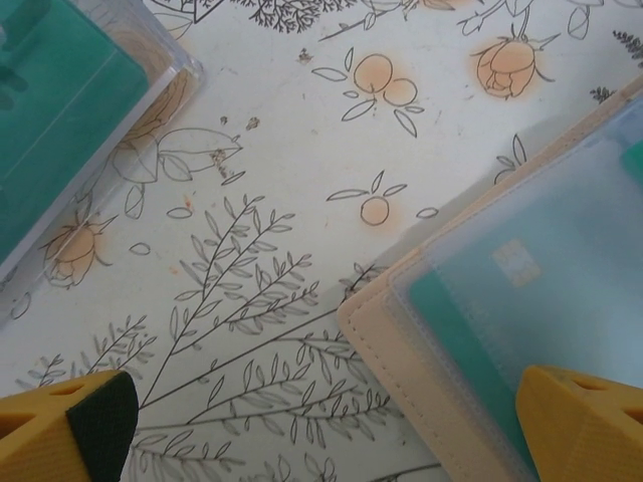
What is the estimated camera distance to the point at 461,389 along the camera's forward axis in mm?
100

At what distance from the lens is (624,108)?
0.109 m

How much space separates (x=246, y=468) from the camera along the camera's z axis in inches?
4.18

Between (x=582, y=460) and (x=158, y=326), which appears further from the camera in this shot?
(x=158, y=326)

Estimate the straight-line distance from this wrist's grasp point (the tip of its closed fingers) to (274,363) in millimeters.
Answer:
21

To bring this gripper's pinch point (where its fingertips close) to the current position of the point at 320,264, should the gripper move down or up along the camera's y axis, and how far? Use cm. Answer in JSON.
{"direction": "up", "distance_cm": 2.8}

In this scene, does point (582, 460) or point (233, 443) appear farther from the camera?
point (233, 443)

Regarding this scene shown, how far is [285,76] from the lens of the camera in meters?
0.121

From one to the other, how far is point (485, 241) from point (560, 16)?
0.074 metres

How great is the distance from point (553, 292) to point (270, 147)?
0.087 m

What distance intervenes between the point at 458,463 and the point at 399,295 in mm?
45

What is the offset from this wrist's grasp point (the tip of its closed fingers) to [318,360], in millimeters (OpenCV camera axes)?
(-1, -2, 15)

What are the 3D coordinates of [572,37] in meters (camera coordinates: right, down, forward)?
(0.075, -0.060, 0.116)

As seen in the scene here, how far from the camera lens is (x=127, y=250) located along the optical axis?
11.7 centimetres

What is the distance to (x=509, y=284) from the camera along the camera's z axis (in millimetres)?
102

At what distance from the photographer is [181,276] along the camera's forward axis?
0.115 meters

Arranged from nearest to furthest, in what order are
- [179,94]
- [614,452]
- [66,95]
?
[614,452] → [66,95] → [179,94]

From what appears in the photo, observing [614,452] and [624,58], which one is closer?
[614,452]

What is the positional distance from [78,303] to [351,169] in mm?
90

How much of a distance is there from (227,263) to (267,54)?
66 mm

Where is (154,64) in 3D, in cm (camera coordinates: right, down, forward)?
(-4.7, -5.1, 11.3)

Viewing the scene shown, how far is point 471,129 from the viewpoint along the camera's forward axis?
114 mm

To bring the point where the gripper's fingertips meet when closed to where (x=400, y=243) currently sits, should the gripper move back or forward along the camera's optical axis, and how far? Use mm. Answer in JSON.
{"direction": "forward", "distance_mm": 18}

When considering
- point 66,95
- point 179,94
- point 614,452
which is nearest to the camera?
point 614,452

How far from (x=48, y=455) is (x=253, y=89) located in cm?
10.3

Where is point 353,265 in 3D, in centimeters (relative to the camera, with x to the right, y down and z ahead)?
(1.0, 0.7, 11.2)

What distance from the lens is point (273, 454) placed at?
10.6 centimetres
